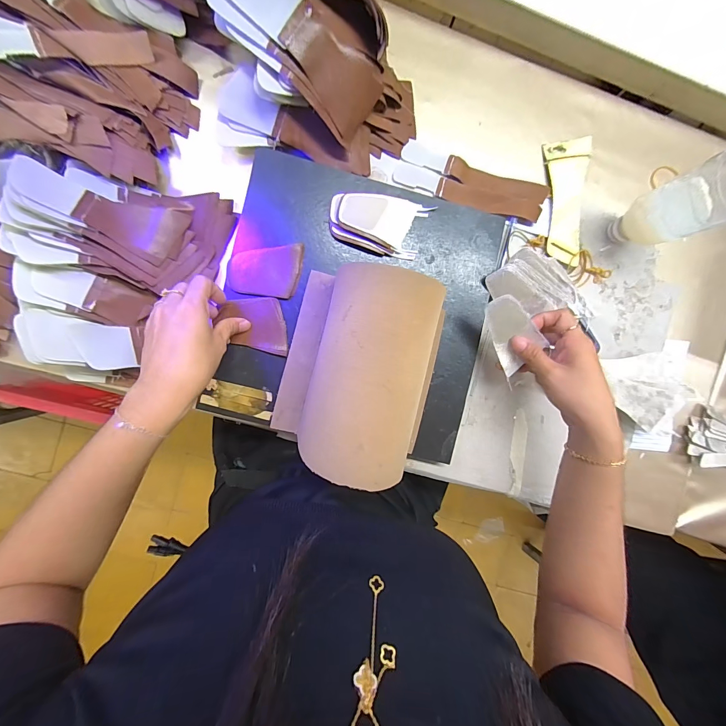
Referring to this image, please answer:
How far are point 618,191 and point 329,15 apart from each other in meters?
0.391

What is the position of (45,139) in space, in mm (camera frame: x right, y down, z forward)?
(-313, -221, 330)

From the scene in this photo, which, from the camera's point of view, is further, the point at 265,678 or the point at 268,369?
the point at 268,369

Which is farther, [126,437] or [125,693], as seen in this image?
[126,437]

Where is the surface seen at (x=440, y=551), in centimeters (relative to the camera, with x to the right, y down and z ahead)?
(6.1, 14.9, 26.3)

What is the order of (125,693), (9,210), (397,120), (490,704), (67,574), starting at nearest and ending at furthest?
(125,693) < (490,704) < (67,574) < (9,210) < (397,120)

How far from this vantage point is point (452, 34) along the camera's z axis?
0.404 metres

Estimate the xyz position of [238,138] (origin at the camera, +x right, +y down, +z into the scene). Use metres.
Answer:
(-0.137, -0.248, 0.369)

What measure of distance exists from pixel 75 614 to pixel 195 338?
249 mm

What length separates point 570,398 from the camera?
1.068 ft

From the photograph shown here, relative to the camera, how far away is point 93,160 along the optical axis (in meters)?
0.339

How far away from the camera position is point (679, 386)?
41.8 cm

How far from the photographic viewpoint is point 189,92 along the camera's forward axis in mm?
379

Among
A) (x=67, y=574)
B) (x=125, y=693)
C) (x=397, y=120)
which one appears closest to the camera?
(x=125, y=693)

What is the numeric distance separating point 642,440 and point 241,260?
557mm

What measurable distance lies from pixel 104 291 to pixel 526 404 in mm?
504

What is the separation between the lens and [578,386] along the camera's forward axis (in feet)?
1.056

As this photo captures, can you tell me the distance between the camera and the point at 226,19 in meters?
0.296

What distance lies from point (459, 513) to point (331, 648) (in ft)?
3.899

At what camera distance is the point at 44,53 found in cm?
32.2

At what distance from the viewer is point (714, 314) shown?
1.478 ft

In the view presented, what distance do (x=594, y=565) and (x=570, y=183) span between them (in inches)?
17.13

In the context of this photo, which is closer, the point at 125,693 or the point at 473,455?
the point at 125,693
